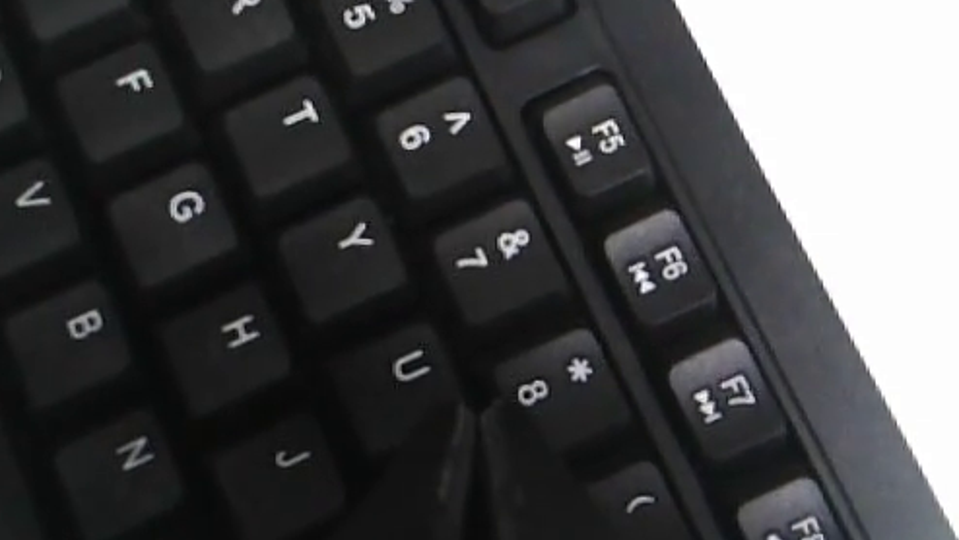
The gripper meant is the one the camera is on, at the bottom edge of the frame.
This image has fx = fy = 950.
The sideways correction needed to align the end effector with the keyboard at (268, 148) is 1.1 inches to the left.
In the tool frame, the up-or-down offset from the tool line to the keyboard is 1.6 inches up.
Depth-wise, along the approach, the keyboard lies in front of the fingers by 1.1 inches.
